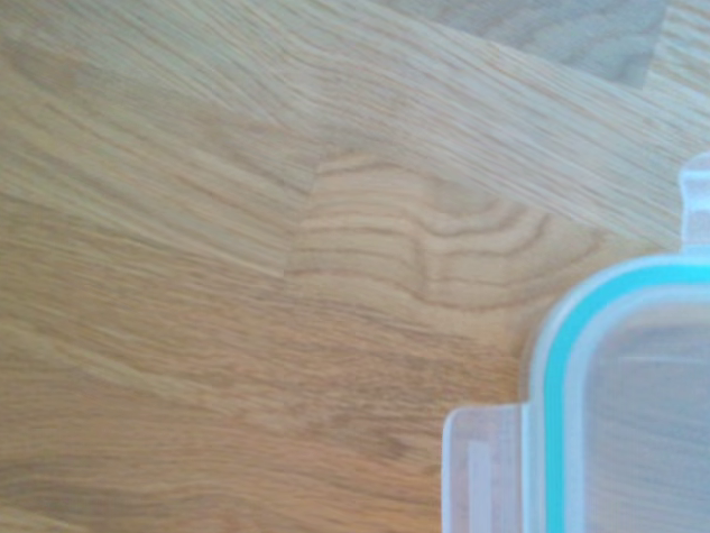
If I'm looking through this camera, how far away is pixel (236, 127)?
roughly 23.2 centimeters
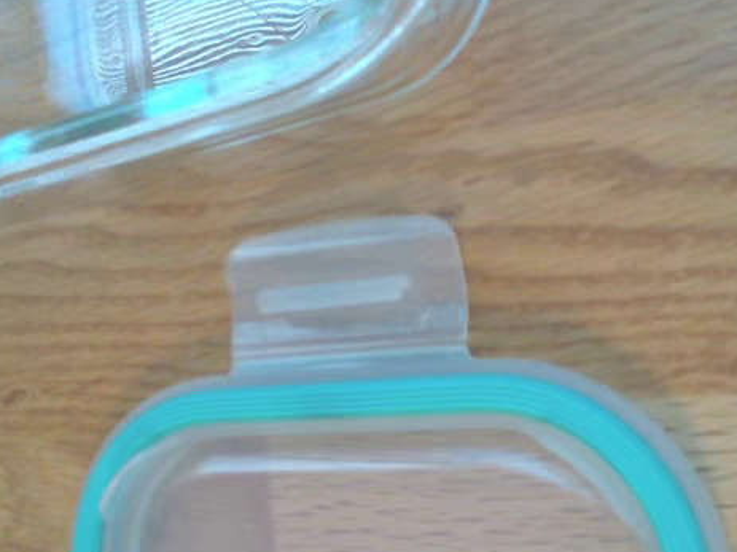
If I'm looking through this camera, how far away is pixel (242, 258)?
roughly 19.5 centimeters
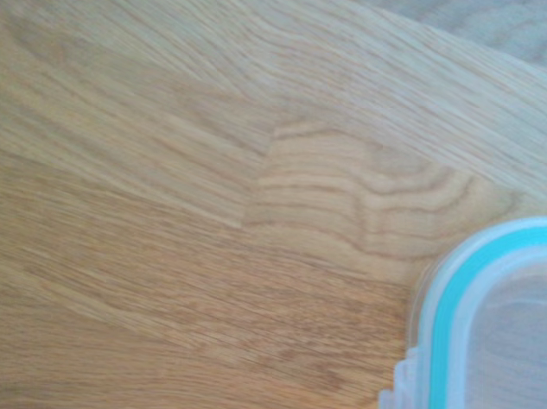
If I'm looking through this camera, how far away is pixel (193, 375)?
roughly 20.3 centimeters
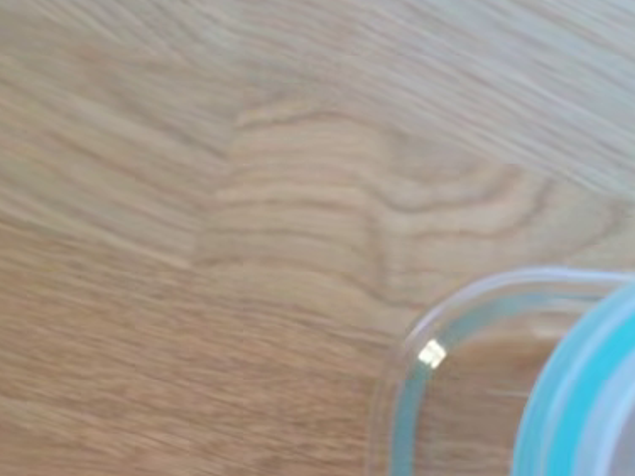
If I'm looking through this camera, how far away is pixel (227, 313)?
roughly 25.6 centimeters
